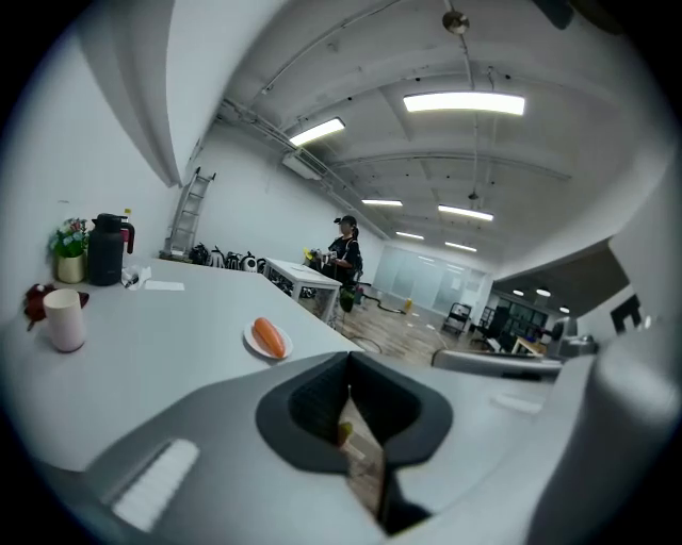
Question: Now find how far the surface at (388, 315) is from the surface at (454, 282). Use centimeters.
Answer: I get 298.9 centimeters.

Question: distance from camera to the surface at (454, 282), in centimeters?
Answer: Looks like 489.9 centimeters.

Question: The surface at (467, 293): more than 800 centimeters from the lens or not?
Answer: nope

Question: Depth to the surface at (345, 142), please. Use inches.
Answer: 112.0 inches.

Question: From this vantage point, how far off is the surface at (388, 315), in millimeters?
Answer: Maybe 3831 millimeters.

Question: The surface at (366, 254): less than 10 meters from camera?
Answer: yep

